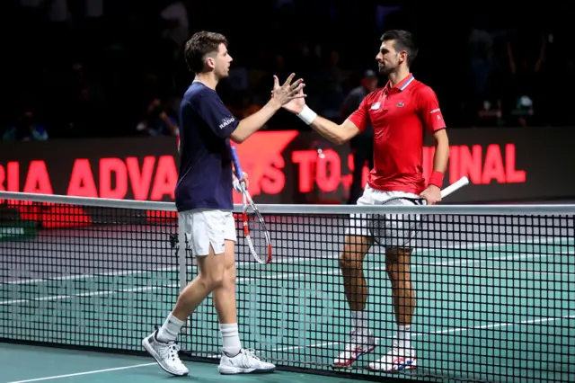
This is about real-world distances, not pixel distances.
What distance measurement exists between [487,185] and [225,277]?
885 inches

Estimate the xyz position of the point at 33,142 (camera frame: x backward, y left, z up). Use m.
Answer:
(-28.16, 3.28, 0.63)

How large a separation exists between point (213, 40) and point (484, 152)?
74.2 feet

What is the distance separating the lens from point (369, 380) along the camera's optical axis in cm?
1291

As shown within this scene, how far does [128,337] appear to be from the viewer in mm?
14748

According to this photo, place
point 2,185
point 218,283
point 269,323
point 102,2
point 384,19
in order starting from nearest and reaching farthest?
point 218,283
point 269,323
point 2,185
point 102,2
point 384,19

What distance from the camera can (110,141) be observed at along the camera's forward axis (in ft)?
96.3

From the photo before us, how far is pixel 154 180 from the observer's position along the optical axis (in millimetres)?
29662

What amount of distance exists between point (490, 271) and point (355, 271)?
24.0ft

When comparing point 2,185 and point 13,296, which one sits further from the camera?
point 2,185

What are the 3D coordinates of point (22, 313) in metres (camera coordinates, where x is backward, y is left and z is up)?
(-16.87, 2.05, -0.94)

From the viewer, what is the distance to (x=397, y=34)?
1365 centimetres

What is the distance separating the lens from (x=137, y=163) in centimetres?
2950

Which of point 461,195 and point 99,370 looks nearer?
point 99,370

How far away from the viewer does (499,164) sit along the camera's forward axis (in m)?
35.4

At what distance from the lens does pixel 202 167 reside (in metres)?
12.6

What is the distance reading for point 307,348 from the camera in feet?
48.7

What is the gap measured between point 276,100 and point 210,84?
1.54 feet

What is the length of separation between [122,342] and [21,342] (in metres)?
0.72

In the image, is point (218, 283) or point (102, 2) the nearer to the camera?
point (218, 283)

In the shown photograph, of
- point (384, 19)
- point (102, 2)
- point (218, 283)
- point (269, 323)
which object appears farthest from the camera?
point (384, 19)

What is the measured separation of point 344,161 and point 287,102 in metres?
20.5

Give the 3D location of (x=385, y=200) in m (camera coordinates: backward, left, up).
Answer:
(-13.58, -0.61, -0.06)
